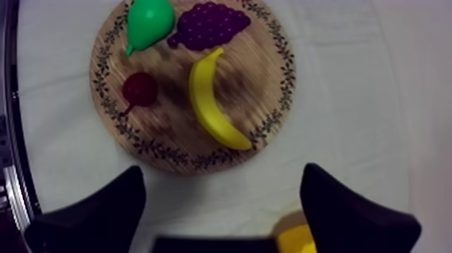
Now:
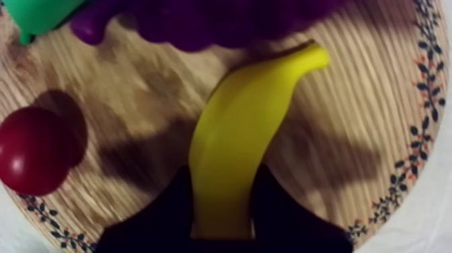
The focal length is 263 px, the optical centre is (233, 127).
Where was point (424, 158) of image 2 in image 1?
[294, 79]
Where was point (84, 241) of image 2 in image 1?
[151, 145]
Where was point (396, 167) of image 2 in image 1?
[281, 84]
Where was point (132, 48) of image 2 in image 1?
[176, 55]
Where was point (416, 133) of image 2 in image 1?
[284, 70]
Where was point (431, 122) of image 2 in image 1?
[290, 65]
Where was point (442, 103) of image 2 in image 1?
[292, 57]
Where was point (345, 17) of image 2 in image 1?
[244, 37]
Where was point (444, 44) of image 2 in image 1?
[285, 36]
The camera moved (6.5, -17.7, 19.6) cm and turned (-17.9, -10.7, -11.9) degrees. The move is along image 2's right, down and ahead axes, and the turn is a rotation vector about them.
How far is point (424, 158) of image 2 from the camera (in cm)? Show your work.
In image 1: (294, 79)
Lens distortion: too large to triangulate
Estimated depth ≈ 13.2 cm
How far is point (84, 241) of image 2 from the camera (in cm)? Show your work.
In image 1: (151, 145)
Lens distortion: too large to triangulate
Estimated depth ≈ 14.6 cm
